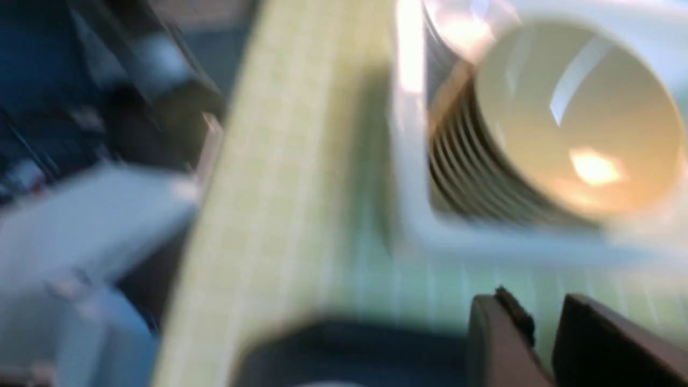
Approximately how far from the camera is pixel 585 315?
0.316 ft

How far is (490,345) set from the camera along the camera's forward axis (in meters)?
0.090

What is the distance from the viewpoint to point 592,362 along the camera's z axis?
0.092 m

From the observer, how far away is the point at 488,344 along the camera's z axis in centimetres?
9.1

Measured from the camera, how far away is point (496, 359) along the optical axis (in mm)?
86

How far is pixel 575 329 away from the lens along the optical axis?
100mm

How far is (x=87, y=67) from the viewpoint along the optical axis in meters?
0.378
